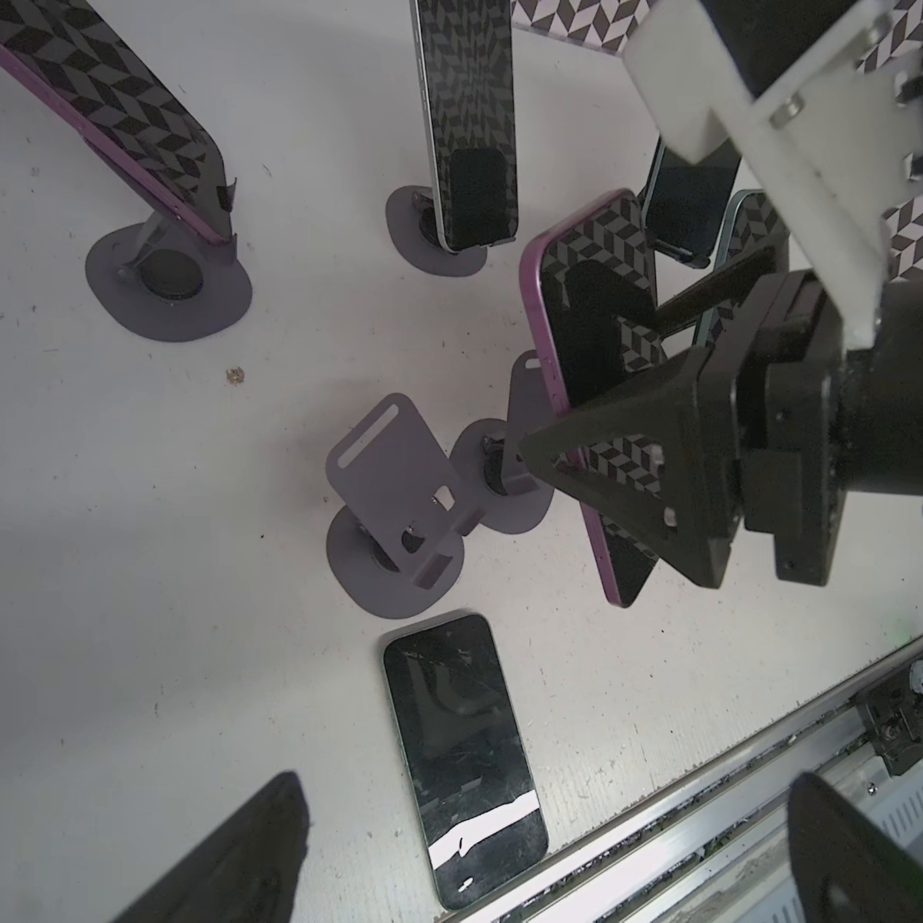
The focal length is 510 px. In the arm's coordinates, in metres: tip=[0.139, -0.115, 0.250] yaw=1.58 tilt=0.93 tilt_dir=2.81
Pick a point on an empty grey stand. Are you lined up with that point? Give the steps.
Empty grey stand: pixel (395, 510)
Spot straight below the gripper: (356, 740)
Offset right in the image: about -0.002 m
Offset up in the image: about 0.105 m
Image right, in the arm's axes = (cos(yaw), sin(yaw)) = (cos(1.58), sin(1.58)) = (-0.009, 1.000)
Image up, in the arm's axes = (-sin(yaw), cos(yaw)) = (-1.000, -0.009)
Move = offset right * image right + offset up * image up = -0.002 * (-0.009, 1.000) + 0.105 * (-1.000, -0.009) = (-0.105, -0.003) m
Goal = tip + move = (0.139, -0.115) + (-0.105, -0.003) = (0.034, -0.118) m
Distance to move = sqrt((-0.105)^2 + (-0.003)^2) = 0.105 m
Lined up (within 0.02 m)? 0.105 >= 0.02, so no
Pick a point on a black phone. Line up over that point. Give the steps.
Black phone: pixel (461, 761)
Spot straight below the gripper: (356, 740)
Offset right in the image: about 0.063 m
Offset up in the image: about -0.012 m
Image right, in the arm's axes = (cos(yaw), sin(yaw)) = (cos(1.58), sin(1.58)) = (-0.009, 1.000)
Image up, in the arm's axes = (-sin(yaw), cos(yaw)) = (-1.000, -0.009)
Move = offset right * image right + offset up * image up = 0.063 * (-0.009, 1.000) + (-0.012) * (-1.000, -0.009) = (0.011, 0.063) m
Goal = tip + move = (0.139, -0.115) + (0.011, 0.063) = (0.150, -0.052) m
Distance to move = sqrt(0.011^2 + 0.063^2) = 0.064 m
Lined up already (within 0.02 m)? 0.064 >= 0.02, so no
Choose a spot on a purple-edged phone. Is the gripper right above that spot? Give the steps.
Purple-edged phone: pixel (590, 353)
Spot straight below the gripper: (356, 740)
Offset right in the image: about 0.039 m
Offset up in the image: about 0.122 m
Image right, in the arm's axes = (cos(yaw), sin(yaw)) = (cos(1.58), sin(1.58)) = (-0.009, 1.000)
Image up, in the arm's axes = (-sin(yaw), cos(yaw)) = (-1.000, -0.009)
Move = offset right * image right + offset up * image up = 0.039 * (-0.009, 1.000) + 0.122 * (-1.000, -0.009) = (-0.122, 0.038) m
Goal = tip + move = (0.139, -0.115) + (-0.122, 0.038) = (0.017, -0.077) m
Distance to move = sqrt((-0.122)^2 + 0.038^2) = 0.128 m
Lined up (within 0.02 m)? 0.128 >= 0.02, so no
